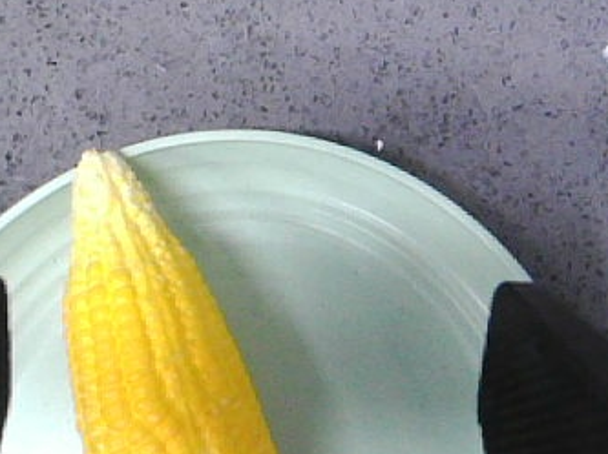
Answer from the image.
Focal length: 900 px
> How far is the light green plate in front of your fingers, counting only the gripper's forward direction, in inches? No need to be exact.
5 inches
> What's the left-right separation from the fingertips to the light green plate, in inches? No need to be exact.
right: 1 inch
